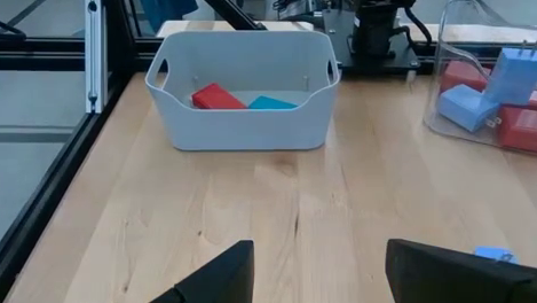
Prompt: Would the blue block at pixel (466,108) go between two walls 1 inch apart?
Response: Nope.

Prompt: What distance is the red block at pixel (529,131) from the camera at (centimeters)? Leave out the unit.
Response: 41.0

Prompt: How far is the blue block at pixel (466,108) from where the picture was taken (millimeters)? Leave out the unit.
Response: 436

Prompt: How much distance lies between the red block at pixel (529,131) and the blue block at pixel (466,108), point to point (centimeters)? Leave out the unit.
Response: 7.1

